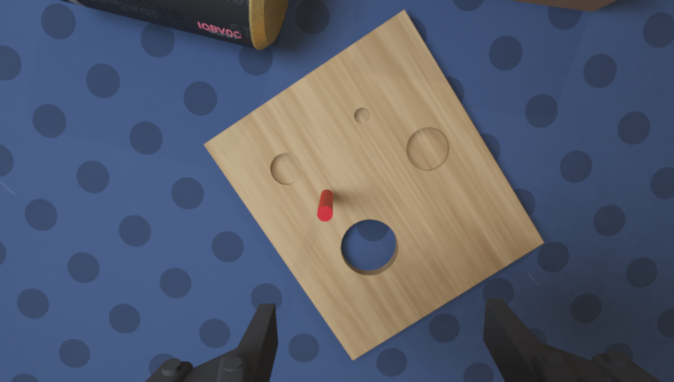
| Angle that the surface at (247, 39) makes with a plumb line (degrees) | 15° |
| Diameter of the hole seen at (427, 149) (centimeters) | 2.4 cm |
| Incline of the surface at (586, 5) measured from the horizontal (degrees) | 90° |
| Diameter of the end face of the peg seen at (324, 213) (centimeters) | 0.7 cm |
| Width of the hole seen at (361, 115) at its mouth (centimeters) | 0.8 cm |
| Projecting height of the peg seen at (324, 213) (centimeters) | 5.5 cm |
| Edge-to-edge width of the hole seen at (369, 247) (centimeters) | 3.2 cm |
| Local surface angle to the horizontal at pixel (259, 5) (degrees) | 62° |
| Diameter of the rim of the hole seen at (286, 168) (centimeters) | 1.7 cm |
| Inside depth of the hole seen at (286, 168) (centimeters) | 0.4 cm |
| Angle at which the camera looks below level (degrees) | 82° |
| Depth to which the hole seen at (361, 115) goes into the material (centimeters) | 0.4 cm |
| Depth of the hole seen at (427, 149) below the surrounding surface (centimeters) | 0.4 cm |
